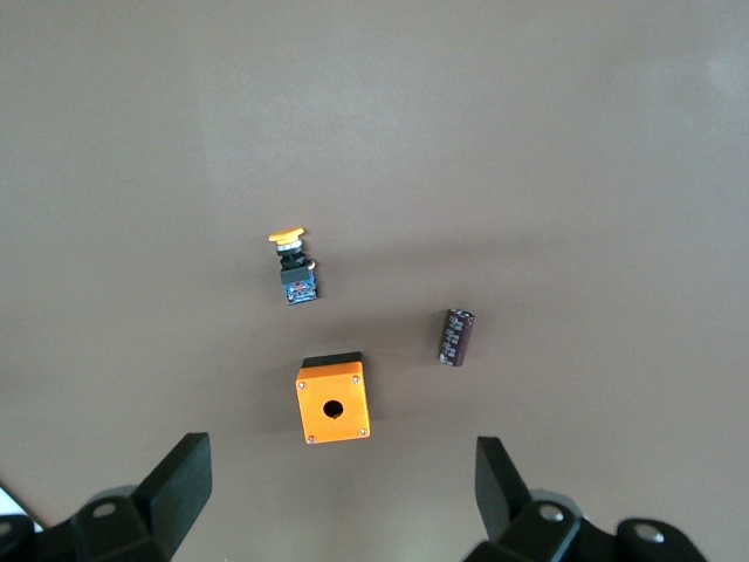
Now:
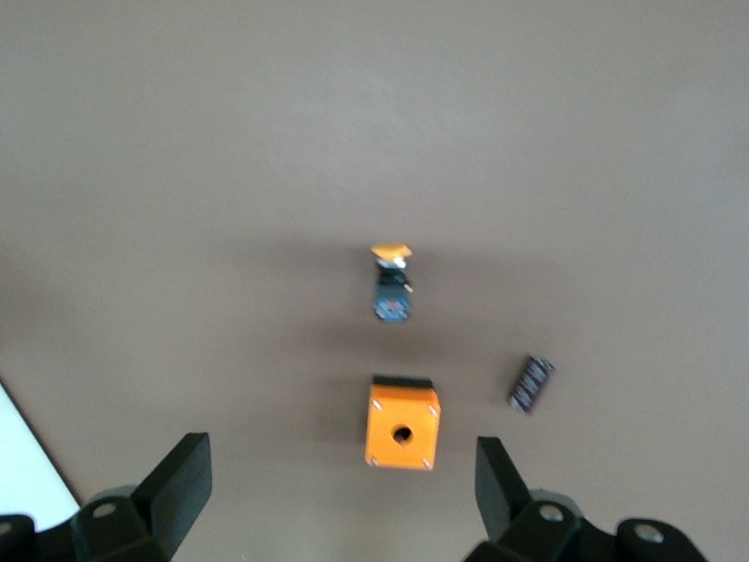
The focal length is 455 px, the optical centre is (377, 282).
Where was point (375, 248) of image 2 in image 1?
[272, 236]
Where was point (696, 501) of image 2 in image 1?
[645, 419]
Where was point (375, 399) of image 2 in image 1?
[300, 380]
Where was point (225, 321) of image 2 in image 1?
[149, 334]
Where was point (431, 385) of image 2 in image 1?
[359, 357]
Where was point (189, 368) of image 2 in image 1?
[126, 386]
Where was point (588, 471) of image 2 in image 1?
[533, 411]
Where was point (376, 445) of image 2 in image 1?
[311, 423]
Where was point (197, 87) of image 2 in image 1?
[67, 116]
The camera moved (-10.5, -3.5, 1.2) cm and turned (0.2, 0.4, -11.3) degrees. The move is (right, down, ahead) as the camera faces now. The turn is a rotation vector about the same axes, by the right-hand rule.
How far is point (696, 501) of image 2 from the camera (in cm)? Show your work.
Same point in image 1: (645, 419)
Lens distortion: small
Corrected for the turn = (645, 419) rotated by (-0.2, -0.4, 11.3) degrees = (609, 470)
Parallax in x = 609 - 696 = -87 px
Pixels from centre = 609 - 377 = 232 px
Depth = (focal length * move right - pixels from centre * move ahead) / parallax = (455 * (-10.5) - 232 * 1.2) / (-87) = (-4777.5 - 278.4) / (-87) = -5055.9 / (-87) = 58.1 cm
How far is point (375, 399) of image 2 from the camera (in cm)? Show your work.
Same point in image 1: (300, 380)
Lens distortion: small
Corrected for the turn = (300, 380) rotated by (-0.2, -0.4, 11.3) degrees = (279, 364)
Parallax in x = 279 - 375 = -96 px
Pixels from centre = 279 - 377 = -98 px
Depth = (focal length * move right - pixels from centre * move ahead) / parallax = (455 * (-10.5) - (-98) * 1.2) / (-96) = (-4777.5 - (-117.6)) / (-96) = -4659.9 / (-96) = 48.5 cm
